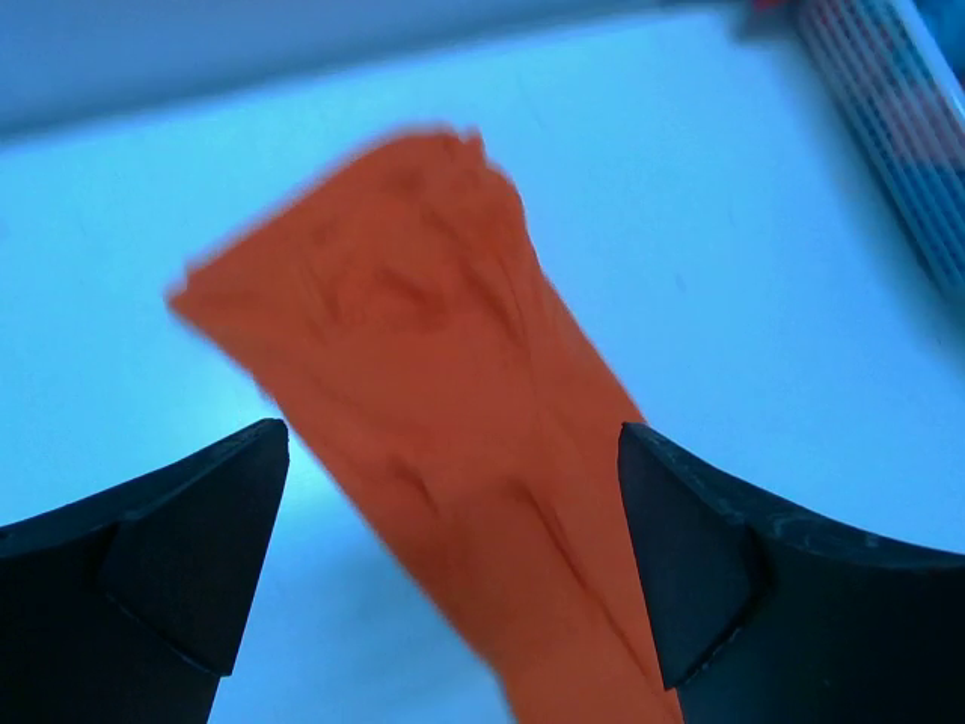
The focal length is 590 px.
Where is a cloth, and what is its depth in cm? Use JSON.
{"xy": [389, 308], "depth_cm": 39.4}
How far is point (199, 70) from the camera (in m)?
0.38
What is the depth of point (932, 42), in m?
0.39
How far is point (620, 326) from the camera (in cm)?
42.3
